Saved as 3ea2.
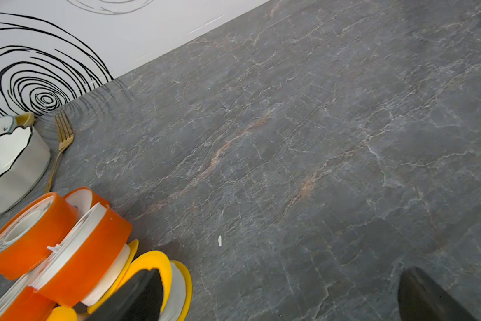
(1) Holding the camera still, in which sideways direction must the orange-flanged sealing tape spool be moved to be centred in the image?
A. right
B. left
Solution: A
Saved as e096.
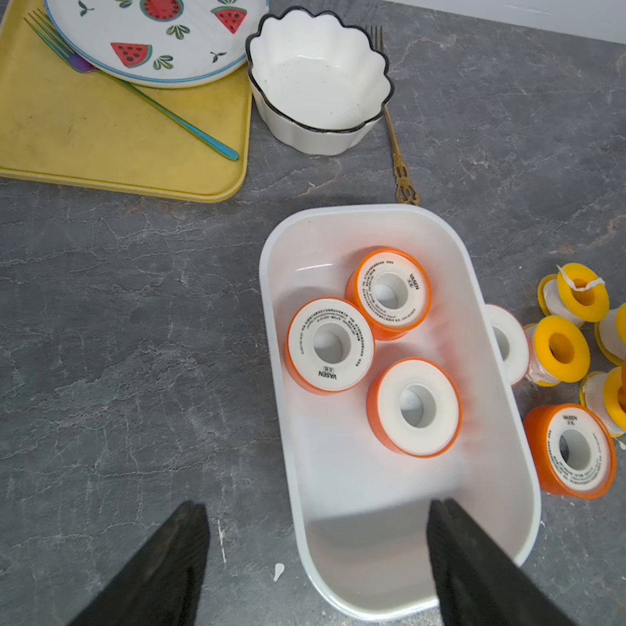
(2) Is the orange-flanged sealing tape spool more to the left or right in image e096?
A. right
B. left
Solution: A
